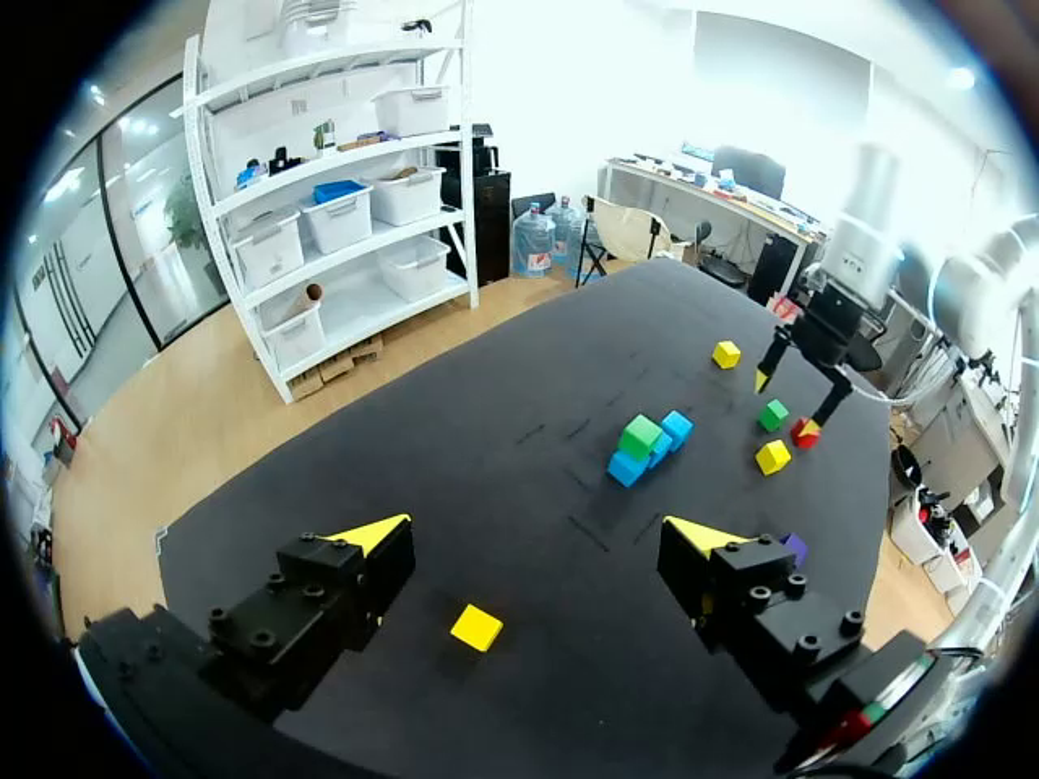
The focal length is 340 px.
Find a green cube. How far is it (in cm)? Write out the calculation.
Position in the image: (643, 430)
Edge pixels: (629, 456), (649, 418)
Size in pixels = √((649 − 629)² + (456 − 418)²) = 43 px
True size ≈ 4.2 cm
Depth = focal length × true size / size in pixels = 340 × 4.2 / 43 = 33.2 cm
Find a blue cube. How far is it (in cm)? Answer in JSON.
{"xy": [676, 426], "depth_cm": 36.3}
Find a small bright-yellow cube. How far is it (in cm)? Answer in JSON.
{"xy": [726, 352], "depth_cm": 46.7}
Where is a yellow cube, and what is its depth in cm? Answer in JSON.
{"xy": [478, 628], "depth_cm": 21.7}
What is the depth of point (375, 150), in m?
0.95
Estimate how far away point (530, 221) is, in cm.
185.0
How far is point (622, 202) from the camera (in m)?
2.65
